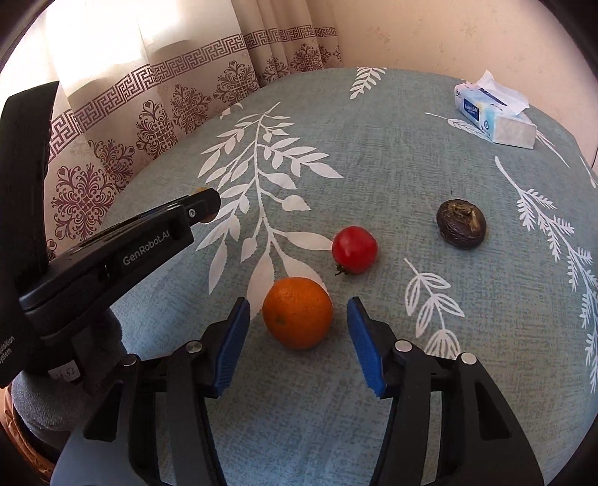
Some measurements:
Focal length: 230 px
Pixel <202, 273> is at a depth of 6.7 inches.
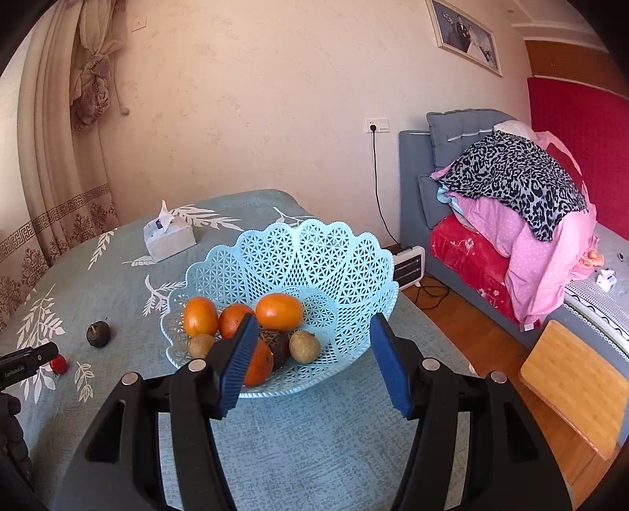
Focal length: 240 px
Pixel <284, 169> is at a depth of 47.3 inches.
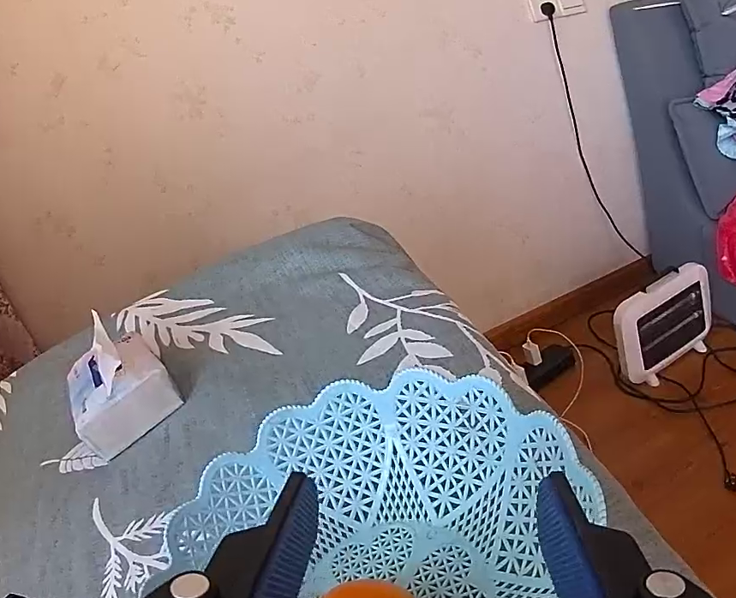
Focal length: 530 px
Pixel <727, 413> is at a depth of 38.9 inches.
